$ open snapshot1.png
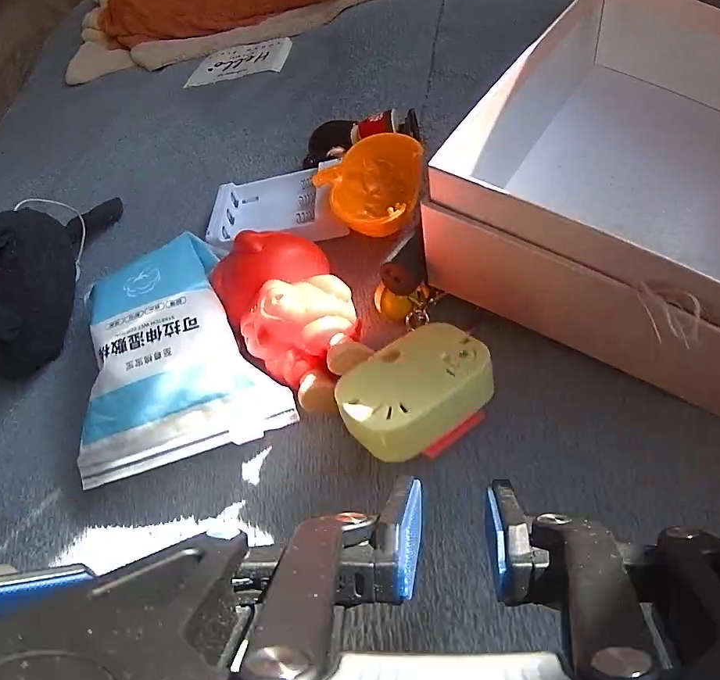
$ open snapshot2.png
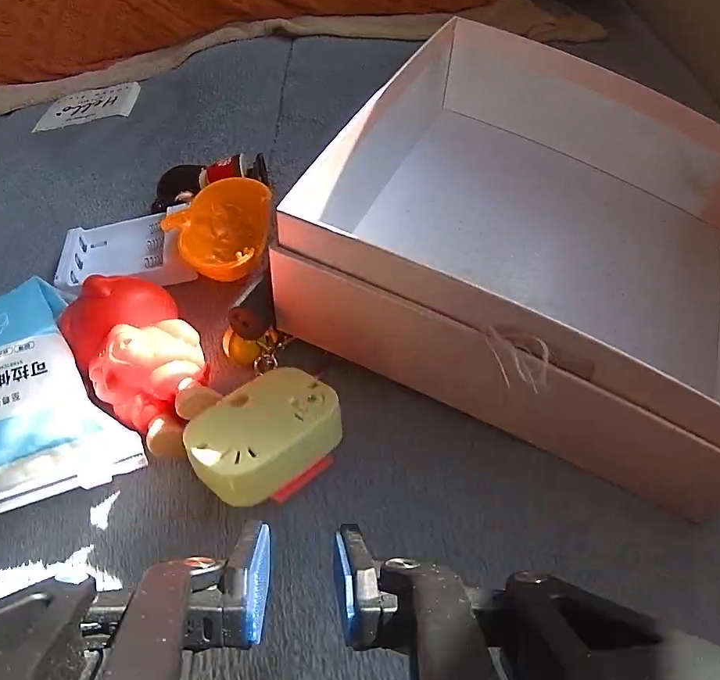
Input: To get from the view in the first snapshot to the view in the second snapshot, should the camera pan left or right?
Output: Right.
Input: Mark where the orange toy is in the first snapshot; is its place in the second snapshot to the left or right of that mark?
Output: Left.
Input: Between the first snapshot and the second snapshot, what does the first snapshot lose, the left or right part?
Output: Right.
